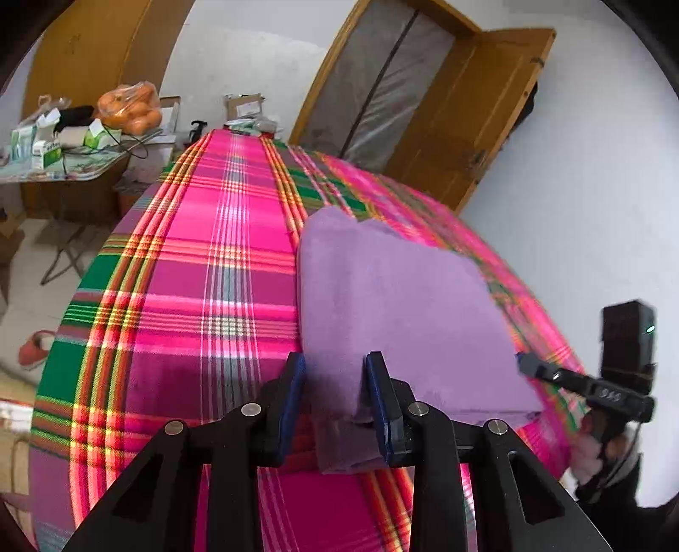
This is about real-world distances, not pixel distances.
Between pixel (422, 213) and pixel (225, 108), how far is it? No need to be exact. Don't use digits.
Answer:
one hundred forty-four centimetres
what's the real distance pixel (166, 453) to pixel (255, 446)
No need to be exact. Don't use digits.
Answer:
three centimetres
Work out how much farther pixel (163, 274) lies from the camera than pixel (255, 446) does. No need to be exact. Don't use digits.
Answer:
nine centimetres
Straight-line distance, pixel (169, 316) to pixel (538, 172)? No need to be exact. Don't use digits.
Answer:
one hundred fifty centimetres
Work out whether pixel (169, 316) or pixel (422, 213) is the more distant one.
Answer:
pixel (422, 213)
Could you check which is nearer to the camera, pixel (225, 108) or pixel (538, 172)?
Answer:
pixel (538, 172)
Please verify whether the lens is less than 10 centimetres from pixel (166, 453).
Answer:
yep
